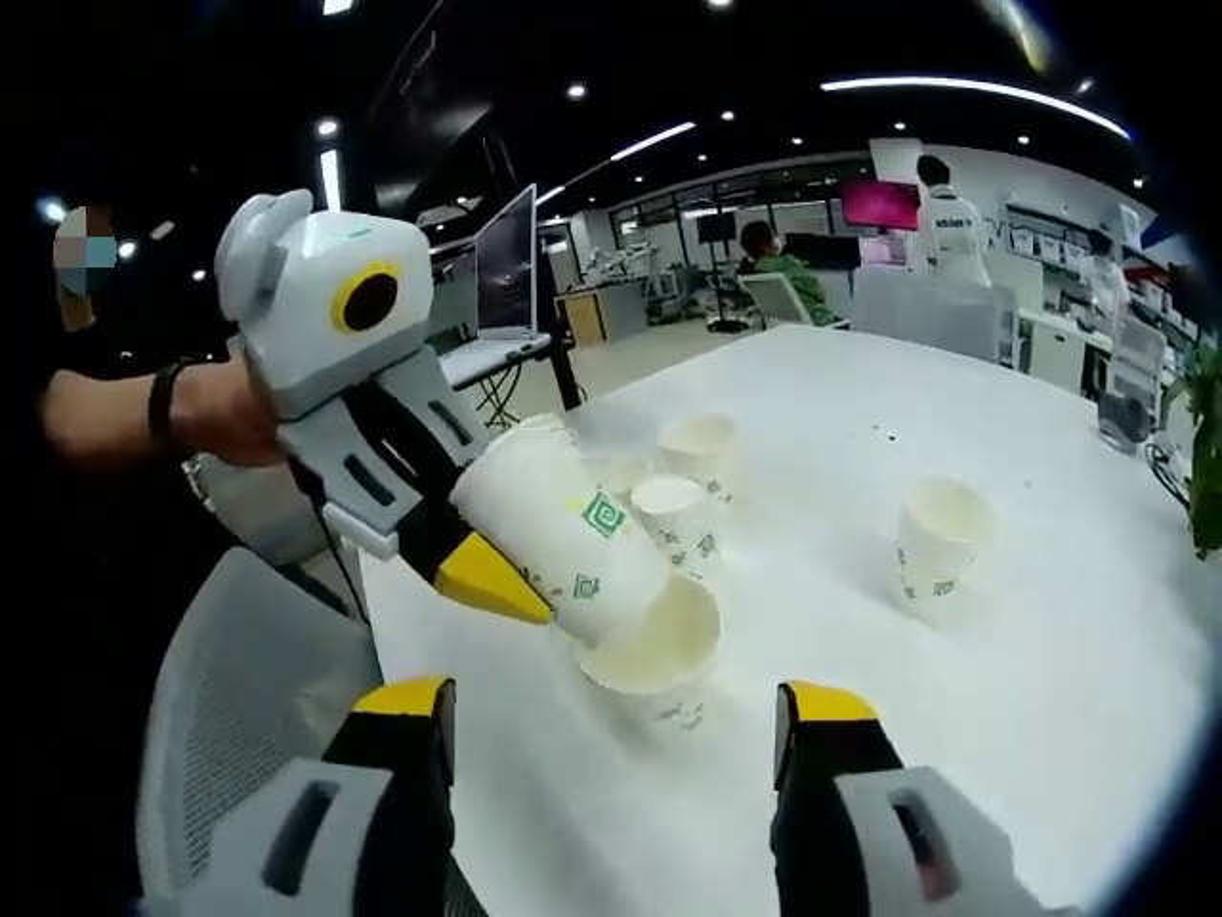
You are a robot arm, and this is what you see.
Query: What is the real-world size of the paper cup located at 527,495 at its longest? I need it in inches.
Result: The object referred to as the paper cup located at 527,495 is roughly 3.6 in long.
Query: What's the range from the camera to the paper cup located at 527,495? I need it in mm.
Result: The distance from the camera to the paper cup located at 527,495 is 142 mm.
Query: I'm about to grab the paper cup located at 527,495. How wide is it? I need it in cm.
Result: The true width of the paper cup located at 527,495 is 4.2 cm.
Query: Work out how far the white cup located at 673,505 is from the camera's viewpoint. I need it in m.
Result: Measured from the camera, the white cup located at 673,505 is 0.270 m away.
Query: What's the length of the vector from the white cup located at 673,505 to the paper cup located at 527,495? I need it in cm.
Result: The paper cup located at 527,495 lies at a distance from the white cup located at 673,505 of about 14.7 cm.
